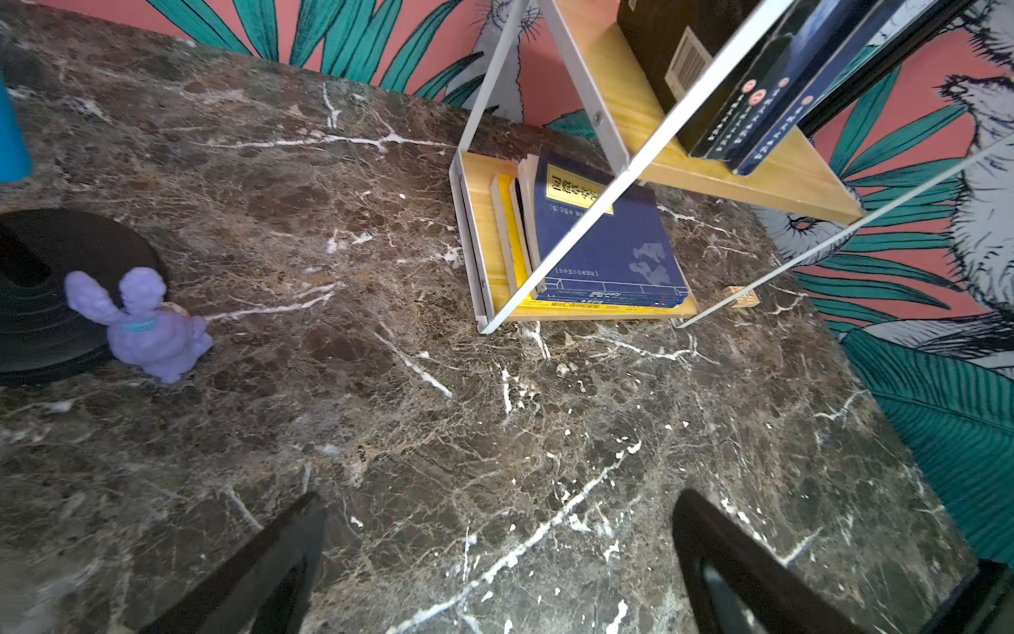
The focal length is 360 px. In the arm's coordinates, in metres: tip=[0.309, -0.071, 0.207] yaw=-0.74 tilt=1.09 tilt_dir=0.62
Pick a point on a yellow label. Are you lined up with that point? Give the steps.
Yellow label: at (572, 190)
Spot straight below the gripper: (386, 541)
Gap right in the picture ≈ 0.124 m
Gap up in the picture ≈ 0.277 m
Picture right, in the arm's axes = (cos(yaw), sin(yaw)) = (cos(-0.74), sin(-0.74)) = (0.738, -0.674)
Picture up, in the arm's axes = (-sin(yaw), cos(yaw)) = (0.674, 0.738)
Move = gap right × picture right + gap up × picture up = 0.124 × (0.738, -0.674) + 0.277 × (0.674, 0.738) = (0.278, 0.121) m
New position = tip + move = (0.309, -0.071) + (0.278, 0.121) = (0.587, 0.050) m
Distance to move = √(0.278² + 0.121²) = 0.303 m
Lined up (within 0.02 m)? 0.303 ≥ 0.02, so no
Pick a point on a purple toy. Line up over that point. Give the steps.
Purple toy: at (160, 339)
Spot straight below the gripper: (386, 541)
Gap right in the picture ≈ -0.148 m
Gap up in the picture ≈ 0.090 m
Picture right, in the arm's axes = (cos(yaw), sin(yaw)) = (cos(-0.74), sin(-0.74)) = (0.738, -0.674)
Picture up, in the arm's axes = (-sin(yaw), cos(yaw)) = (0.674, 0.738)
Move = gap right × picture right + gap up × picture up = -0.148 × (0.738, -0.674) + 0.090 × (0.674, 0.738) = (-0.049, 0.166) m
New position = tip + move = (0.309, -0.071) + (-0.049, 0.166) = (0.260, 0.095) m
Distance to move = √((-0.049)² + 0.166²) = 0.173 m
Lined up already (within 0.02 m)? 0.173 ≥ 0.02, so no
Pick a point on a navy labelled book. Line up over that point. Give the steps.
Navy labelled book: at (621, 269)
Spot straight below the gripper: (386, 541)
Gap right in the picture ≈ 0.185 m
Gap up in the picture ≈ 0.215 m
Picture right, in the arm's axes = (cos(yaw), sin(yaw)) = (cos(-0.74), sin(-0.74)) = (0.738, -0.674)
Picture up, in the arm's axes = (-sin(yaw), cos(yaw)) = (0.674, 0.738)
Move = gap right × picture right + gap up × picture up = 0.185 × (0.738, -0.674) + 0.215 × (0.674, 0.738) = (0.281, 0.034) m
New position = tip + move = (0.309, -0.071) + (0.281, 0.034) = (0.590, -0.037) m
Distance to move = √(0.281² + 0.034²) = 0.283 m
Lined up already (within 0.02 m)? 0.283 ≥ 0.02, so no
